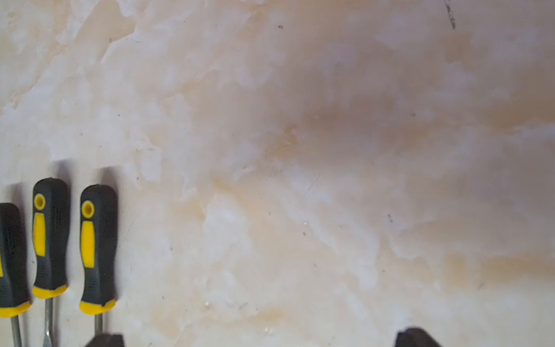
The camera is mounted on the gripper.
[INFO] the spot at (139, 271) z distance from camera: 19.0cm.
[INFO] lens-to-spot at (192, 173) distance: 17.9cm.
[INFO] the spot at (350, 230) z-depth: 15.7cm.
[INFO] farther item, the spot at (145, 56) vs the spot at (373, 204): The spot at (145, 56).
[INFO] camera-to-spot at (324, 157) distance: 15.9cm.
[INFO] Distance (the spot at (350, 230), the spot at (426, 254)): 3.0cm.
